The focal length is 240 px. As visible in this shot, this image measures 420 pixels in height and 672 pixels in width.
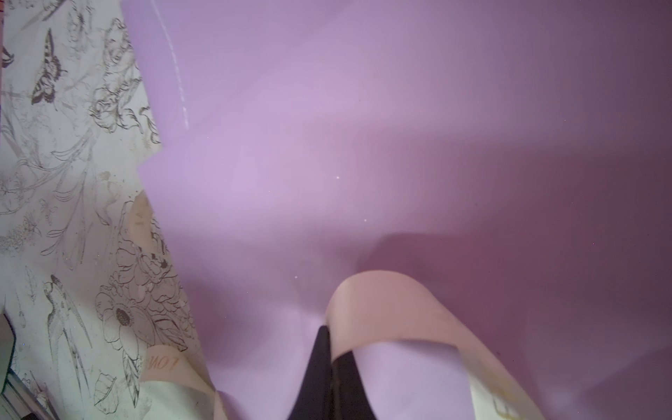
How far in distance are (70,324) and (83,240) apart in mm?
101

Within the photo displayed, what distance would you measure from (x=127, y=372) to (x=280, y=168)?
0.948ft

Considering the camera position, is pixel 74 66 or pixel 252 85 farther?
pixel 74 66

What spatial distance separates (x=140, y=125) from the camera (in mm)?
215

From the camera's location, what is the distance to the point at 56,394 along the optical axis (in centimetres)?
29.6

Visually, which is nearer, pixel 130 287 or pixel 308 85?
pixel 308 85

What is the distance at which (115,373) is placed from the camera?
244 mm

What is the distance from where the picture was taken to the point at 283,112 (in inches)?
3.27

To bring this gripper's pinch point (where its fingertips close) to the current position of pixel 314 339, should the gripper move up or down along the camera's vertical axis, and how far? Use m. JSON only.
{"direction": "down", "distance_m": 0.019}

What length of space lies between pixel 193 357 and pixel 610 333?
0.258 metres

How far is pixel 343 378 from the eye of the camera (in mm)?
67

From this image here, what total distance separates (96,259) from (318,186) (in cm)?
29.9

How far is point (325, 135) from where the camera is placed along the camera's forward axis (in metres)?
0.082

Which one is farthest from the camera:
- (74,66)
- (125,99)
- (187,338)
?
(74,66)

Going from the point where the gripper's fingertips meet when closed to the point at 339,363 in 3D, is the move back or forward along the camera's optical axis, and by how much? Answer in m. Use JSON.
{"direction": "back", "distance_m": 0.022}

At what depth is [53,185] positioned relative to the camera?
0.282 m

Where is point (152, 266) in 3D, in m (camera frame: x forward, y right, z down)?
(0.215, -0.161, 0.053)

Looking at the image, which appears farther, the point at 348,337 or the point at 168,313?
the point at 168,313

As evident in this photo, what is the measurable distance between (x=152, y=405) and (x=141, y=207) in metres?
0.174

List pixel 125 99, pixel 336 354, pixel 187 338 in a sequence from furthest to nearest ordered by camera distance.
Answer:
pixel 125 99 > pixel 187 338 > pixel 336 354

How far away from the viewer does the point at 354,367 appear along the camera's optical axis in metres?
0.071

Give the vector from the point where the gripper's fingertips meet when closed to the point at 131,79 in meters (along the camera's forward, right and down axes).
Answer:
(0.125, -0.183, -0.159)

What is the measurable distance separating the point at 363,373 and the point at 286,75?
136mm

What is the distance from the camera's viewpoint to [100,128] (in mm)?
240

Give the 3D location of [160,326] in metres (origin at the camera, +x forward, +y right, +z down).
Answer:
(0.213, -0.152, 0.103)

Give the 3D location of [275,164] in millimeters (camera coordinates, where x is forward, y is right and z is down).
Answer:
(88, -20, -14)

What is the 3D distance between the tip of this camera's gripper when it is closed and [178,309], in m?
0.172
